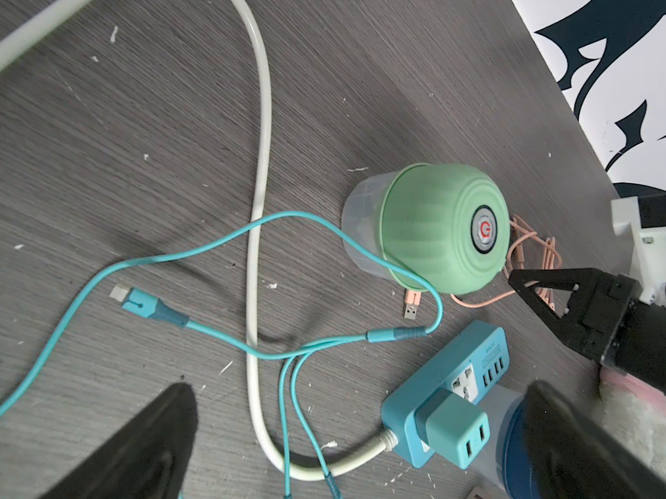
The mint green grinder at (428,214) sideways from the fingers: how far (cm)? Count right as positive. +4.5
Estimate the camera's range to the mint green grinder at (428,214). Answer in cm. 21.0
